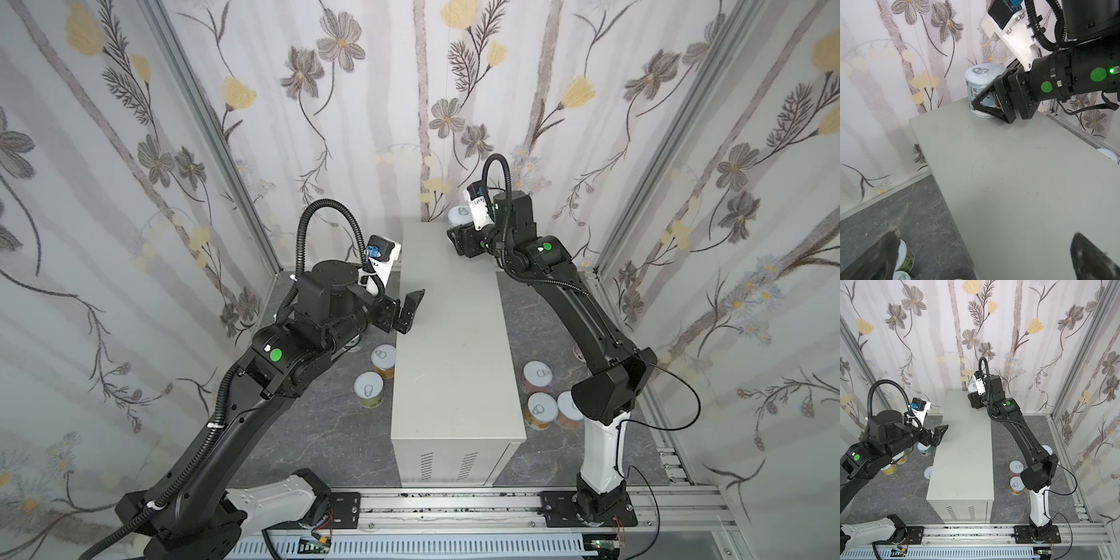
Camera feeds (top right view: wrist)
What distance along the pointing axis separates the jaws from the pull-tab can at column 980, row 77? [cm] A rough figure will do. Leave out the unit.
24
